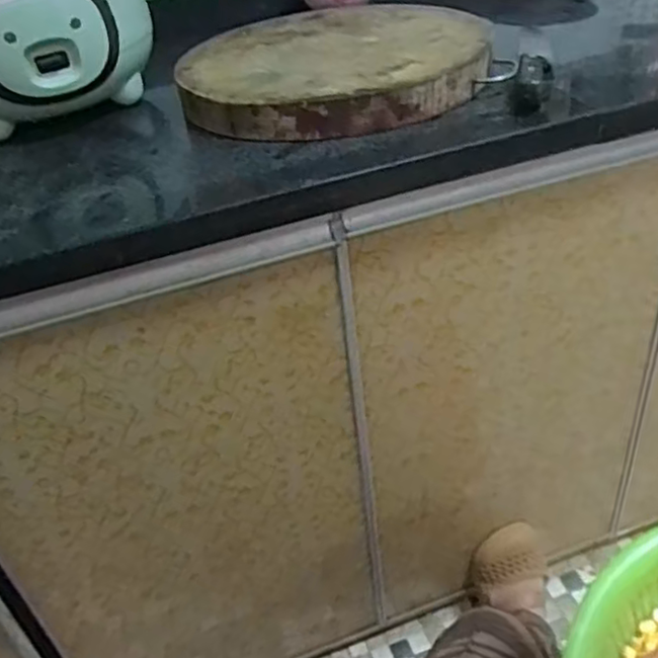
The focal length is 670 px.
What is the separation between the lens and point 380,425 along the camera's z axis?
2.580ft

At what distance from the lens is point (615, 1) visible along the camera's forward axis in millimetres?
936

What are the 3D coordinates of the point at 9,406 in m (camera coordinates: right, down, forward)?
(-0.282, 0.068, 0.597)

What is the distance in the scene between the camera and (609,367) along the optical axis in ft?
2.82

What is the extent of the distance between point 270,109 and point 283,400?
29.5 cm

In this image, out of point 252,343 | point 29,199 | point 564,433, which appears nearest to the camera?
point 29,199

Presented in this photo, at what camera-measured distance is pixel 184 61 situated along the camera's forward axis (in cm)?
69.5

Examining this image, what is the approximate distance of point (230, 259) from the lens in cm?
58.1

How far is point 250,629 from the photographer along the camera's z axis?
3.142 feet

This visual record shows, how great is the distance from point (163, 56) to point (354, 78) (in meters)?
0.33

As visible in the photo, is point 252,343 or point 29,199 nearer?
point 29,199

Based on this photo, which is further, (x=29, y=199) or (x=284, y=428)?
(x=284, y=428)

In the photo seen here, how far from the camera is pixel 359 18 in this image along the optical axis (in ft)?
2.51

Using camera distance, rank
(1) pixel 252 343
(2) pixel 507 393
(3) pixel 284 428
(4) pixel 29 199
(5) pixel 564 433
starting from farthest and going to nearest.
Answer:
1. (5) pixel 564 433
2. (2) pixel 507 393
3. (3) pixel 284 428
4. (1) pixel 252 343
5. (4) pixel 29 199

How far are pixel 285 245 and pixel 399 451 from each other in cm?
34.1

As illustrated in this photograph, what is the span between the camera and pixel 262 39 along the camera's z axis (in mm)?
743

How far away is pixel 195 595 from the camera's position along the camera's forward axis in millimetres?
876

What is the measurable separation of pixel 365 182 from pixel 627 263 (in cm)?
36.6

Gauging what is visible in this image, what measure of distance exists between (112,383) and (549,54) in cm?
56.4

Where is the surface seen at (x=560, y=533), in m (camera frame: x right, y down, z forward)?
(0.349, 0.308, 1.040)

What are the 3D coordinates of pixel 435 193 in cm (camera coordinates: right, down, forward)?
(9.9, -12.6, 61.7)

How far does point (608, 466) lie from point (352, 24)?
2.378 ft
